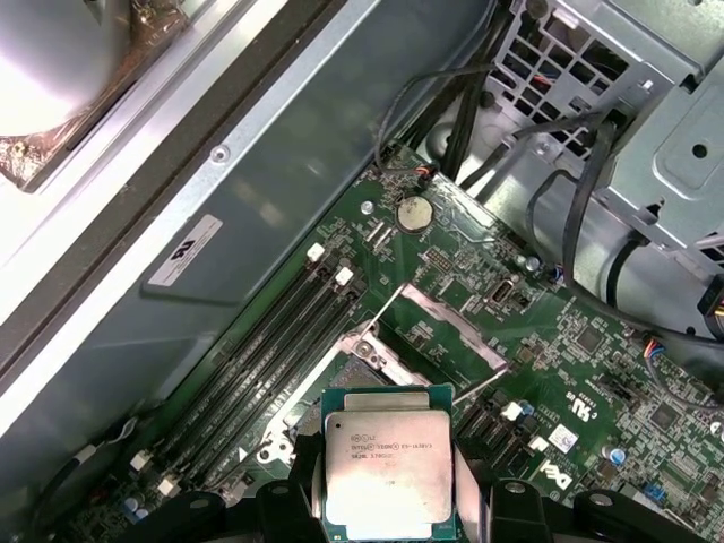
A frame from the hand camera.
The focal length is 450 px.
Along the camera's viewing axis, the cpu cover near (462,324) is 0.249 m out.
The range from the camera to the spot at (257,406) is 0.254 m.
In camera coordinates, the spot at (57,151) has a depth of 0.287 m.
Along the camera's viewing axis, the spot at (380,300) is 0.259 m out.
